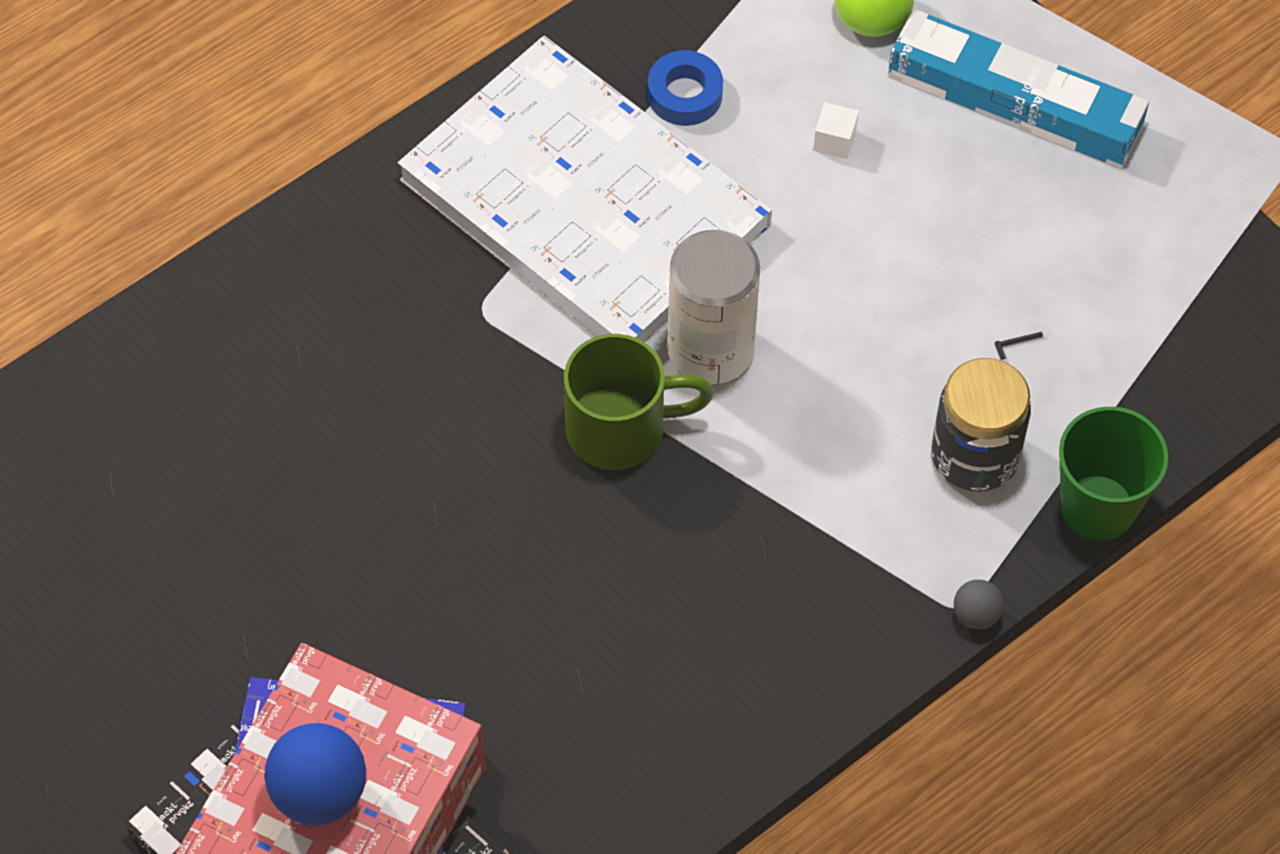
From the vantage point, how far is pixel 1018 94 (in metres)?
2.453

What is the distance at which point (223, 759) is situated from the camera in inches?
86.54

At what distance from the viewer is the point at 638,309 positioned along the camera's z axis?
2.369 m

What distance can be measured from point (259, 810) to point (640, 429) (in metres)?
0.416

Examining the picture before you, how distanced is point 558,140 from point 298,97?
1152 mm

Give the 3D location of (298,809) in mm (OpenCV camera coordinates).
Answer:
(-221, 247, 2024)

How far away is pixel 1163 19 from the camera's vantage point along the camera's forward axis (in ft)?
11.805

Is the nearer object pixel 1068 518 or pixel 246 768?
pixel 246 768

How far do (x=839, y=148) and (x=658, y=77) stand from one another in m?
0.155

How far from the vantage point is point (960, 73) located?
8.080 ft

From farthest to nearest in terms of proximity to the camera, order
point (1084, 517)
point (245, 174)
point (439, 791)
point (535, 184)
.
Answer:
point (245, 174), point (535, 184), point (1084, 517), point (439, 791)

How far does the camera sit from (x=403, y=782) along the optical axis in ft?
6.832

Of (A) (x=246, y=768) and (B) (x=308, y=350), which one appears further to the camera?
(B) (x=308, y=350)

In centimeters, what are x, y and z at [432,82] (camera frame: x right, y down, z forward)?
(-23.5, -39.0, 355.0)

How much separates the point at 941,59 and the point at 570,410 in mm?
439

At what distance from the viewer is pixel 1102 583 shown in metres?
3.249

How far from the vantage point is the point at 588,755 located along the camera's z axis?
2221mm
